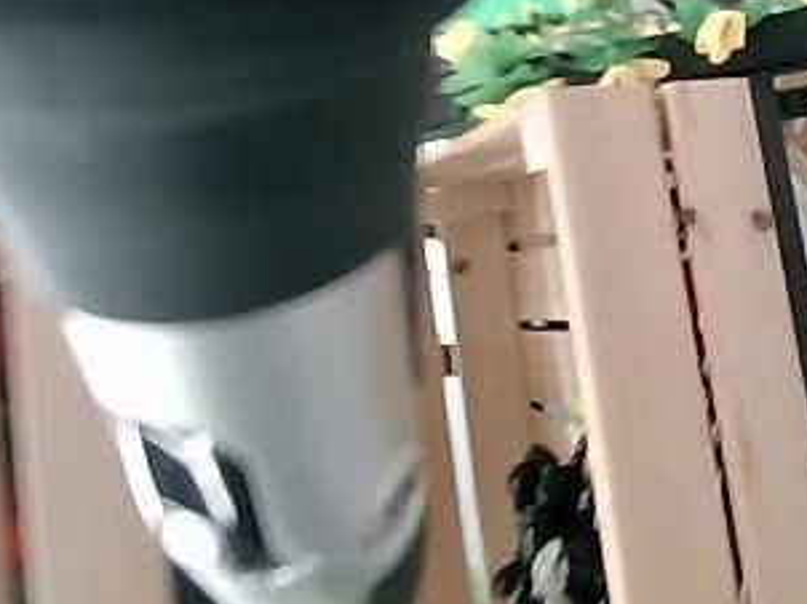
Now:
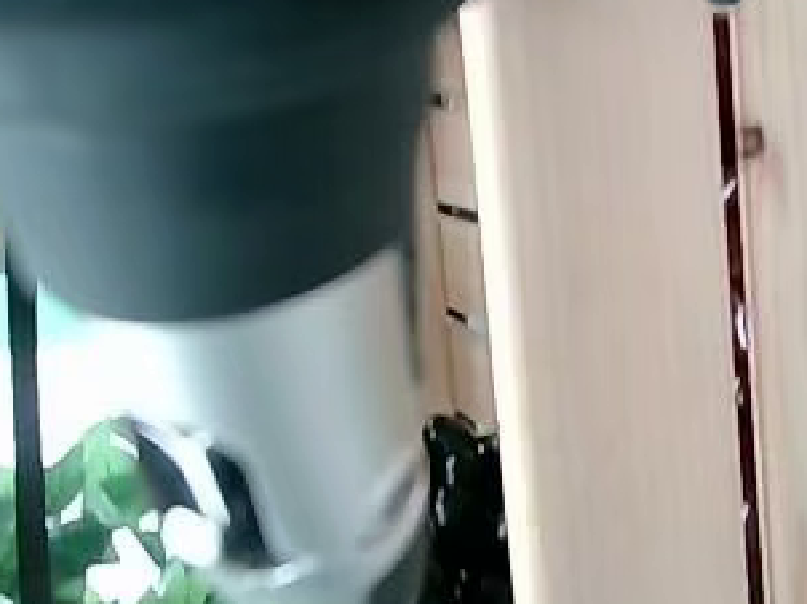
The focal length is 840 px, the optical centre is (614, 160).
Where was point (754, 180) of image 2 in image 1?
[694, 239]
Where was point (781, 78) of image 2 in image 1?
[703, 187]
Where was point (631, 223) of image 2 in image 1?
[633, 259]
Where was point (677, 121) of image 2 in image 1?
[650, 210]
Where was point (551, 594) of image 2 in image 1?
[611, 433]
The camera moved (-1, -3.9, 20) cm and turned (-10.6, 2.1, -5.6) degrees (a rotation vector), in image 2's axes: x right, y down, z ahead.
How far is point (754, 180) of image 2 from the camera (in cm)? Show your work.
Same point in image 1: (694, 239)
Lens distortion: small
Corrected for the turn = (694, 239) rotated by (10.6, -2.1, 5.6) degrees = (662, 89)
Parallax in x = 662 − 754 = -92 px
Pixels from centre = 662 − 614 = 48 px
Depth = (focal length × move right − pixels from centre × move ahead) ÷ parallax = (840 × (-1) − 48 × 20) ÷ (-92) = (-840 − 960) ÷ (-92) = -1800 ÷ (-92) = 19.6 cm
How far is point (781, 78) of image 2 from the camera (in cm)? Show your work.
Same point in image 1: (703, 187)
Lens distortion: small
Corrected for the turn = (703, 187) rotated by (10.6, -2.1, 5.6) degrees = (677, 38)
Parallax in x = 677 − 781 = -104 px
Pixels from centre = 677 − 614 = 63 px
Depth = (focal length × move right − pixels from centre × move ahead) ÷ parallax = (840 × (-1) − 63 × 20) ÷ (-104) = (-840 − 1260) ÷ (-104) = -2100 ÷ (-104) = 20.2 cm
